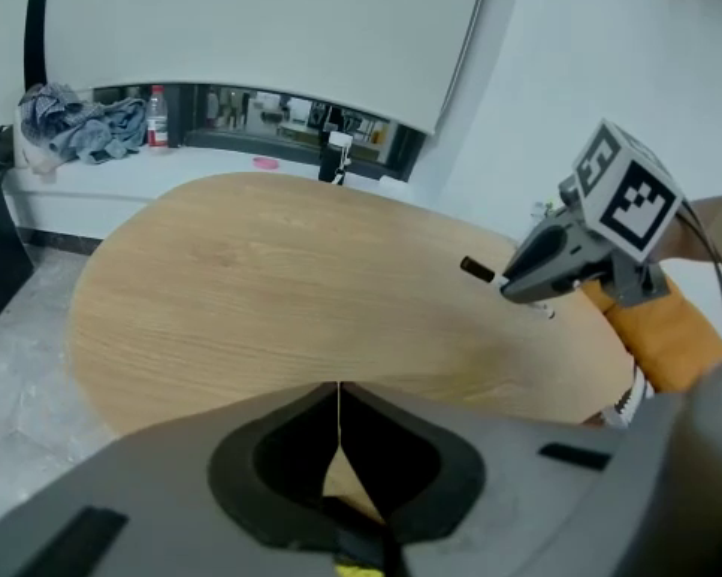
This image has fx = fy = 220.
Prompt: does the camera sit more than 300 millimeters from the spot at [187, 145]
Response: Yes

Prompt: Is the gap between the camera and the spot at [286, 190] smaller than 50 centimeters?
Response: Yes

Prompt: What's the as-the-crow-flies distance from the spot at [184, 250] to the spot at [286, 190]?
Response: Approximately 22.8 centimeters

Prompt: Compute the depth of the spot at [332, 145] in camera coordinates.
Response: Approximately 57.7 centimeters

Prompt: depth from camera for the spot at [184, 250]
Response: Approximately 18.5 centimeters

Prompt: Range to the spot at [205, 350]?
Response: Approximately 13.1 centimeters

